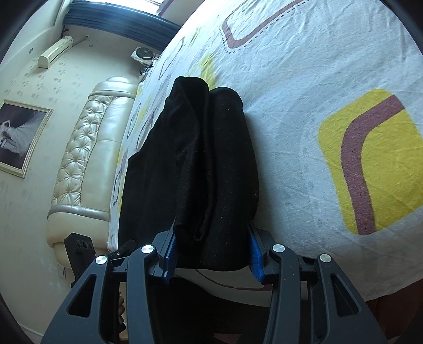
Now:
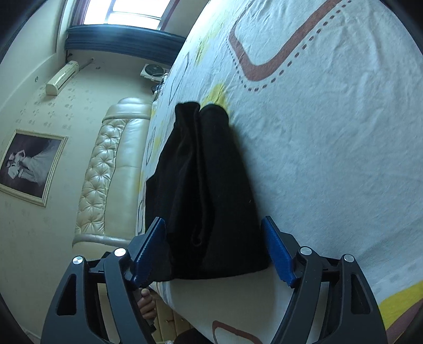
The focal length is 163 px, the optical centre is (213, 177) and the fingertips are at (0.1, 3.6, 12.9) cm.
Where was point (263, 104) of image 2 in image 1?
[236, 58]
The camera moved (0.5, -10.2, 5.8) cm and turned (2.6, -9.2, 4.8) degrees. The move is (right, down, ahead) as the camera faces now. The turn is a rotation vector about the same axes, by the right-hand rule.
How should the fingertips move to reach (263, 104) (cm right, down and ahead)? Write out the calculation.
In image 1: (236, 58)
Lens distortion: too large to triangulate
Depth by eye ≈ 13.2 cm
Right of the camera ≈ 4.5 cm
Down from the camera ≈ -6.6 cm
Offset = (right, down, depth) - fingertips = (4.5, -6.6, 13.2) - (0.1, 3.6, 12.9) = (4.4, -10.2, 0.3) cm
Is that point where the fingertips would close? no
